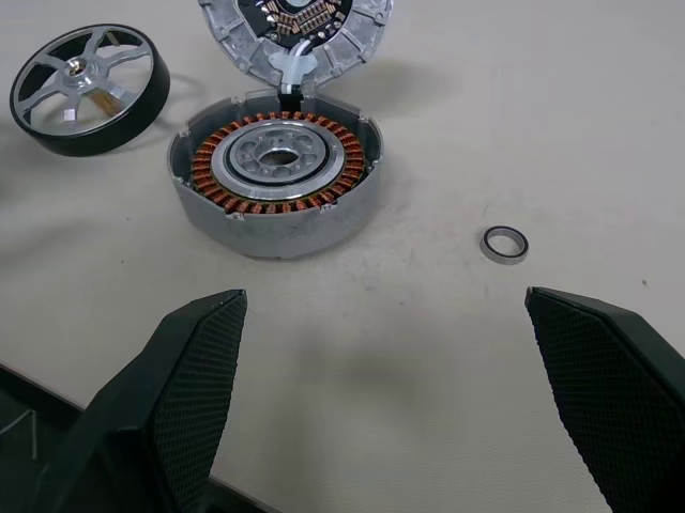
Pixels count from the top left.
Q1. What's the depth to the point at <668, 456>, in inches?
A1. 2.4 inches

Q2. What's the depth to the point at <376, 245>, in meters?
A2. 0.189 meters

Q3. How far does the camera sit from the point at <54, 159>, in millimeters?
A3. 226 millimeters

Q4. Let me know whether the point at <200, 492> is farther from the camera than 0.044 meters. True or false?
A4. True

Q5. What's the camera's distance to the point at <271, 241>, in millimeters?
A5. 172 millimeters

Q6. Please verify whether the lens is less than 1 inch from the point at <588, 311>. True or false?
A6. False

